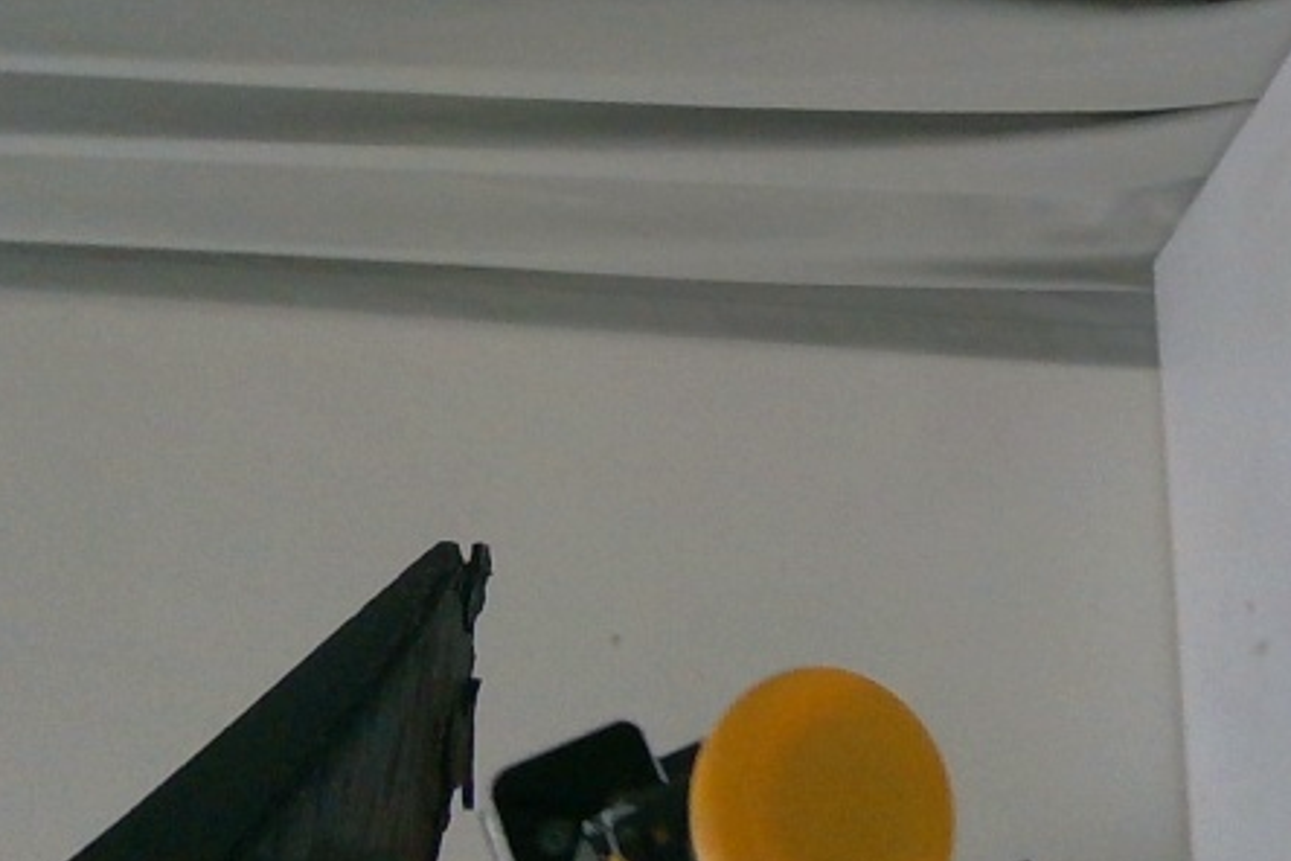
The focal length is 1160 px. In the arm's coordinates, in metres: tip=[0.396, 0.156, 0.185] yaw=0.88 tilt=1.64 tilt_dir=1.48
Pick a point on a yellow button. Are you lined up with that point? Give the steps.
Yellow button: at (821, 798)
Where the gripper would land if it went straight down: right of the picture
Offset right in the picture ≈ -0.018 m
Offset up in the picture ≈ 0.071 m
Picture right, in the arm's axes = (cos(yaw), sin(yaw)) = (cos(0.88), sin(0.88)) = (0.637, 0.771)
Picture up, in the arm's axes = (-sin(yaw), cos(yaw)) = (-0.771, 0.637)
Move = offset right × picture right + offset up × picture up = -0.018 × (0.637, 0.771) + 0.071 × (-0.771, 0.637) = (-0.066, 0.031) m
New position = tip + move = (0.396, 0.156) + (-0.066, 0.031) = (0.330, 0.187) m
Distance to move = √((-0.066)² + 0.031²) = 0.073 m
Lined up (within 0.02 m)? 0.073 ≥ 0.02, so no
